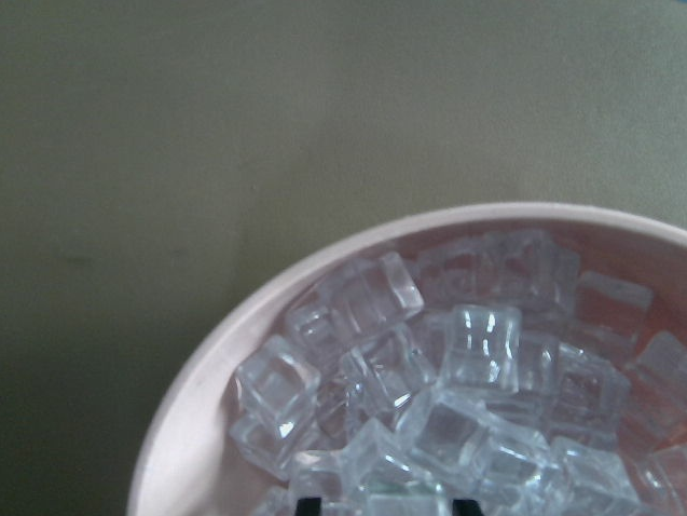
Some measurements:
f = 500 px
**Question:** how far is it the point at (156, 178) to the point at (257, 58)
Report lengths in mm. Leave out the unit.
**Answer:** 68

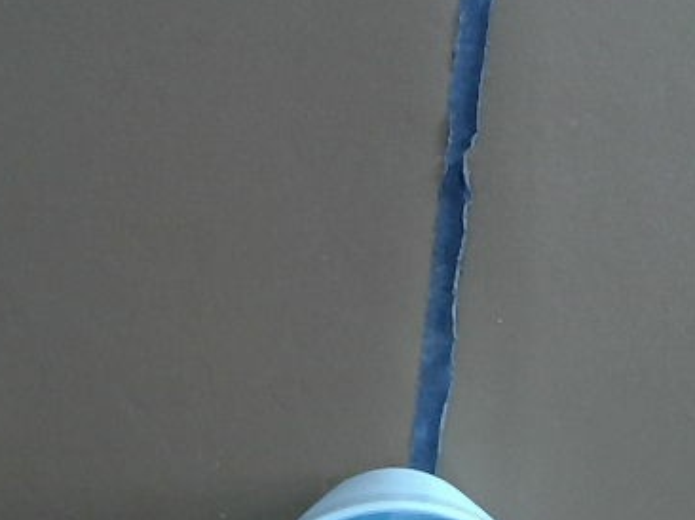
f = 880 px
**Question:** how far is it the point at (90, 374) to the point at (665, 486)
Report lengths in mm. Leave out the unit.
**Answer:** 172

